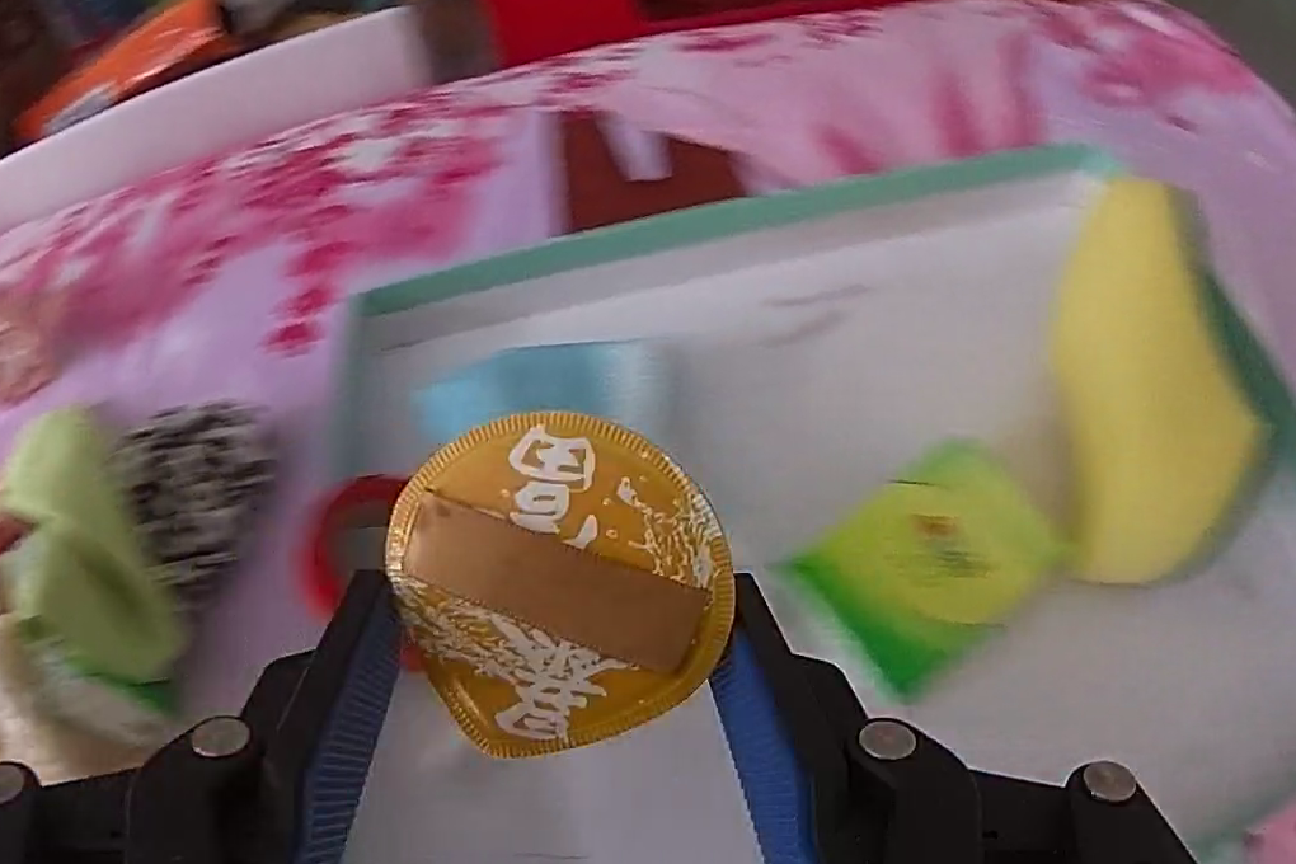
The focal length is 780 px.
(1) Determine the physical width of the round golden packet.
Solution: around 46 mm
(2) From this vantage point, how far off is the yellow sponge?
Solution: around 134 mm
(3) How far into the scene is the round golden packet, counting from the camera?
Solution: around 105 mm
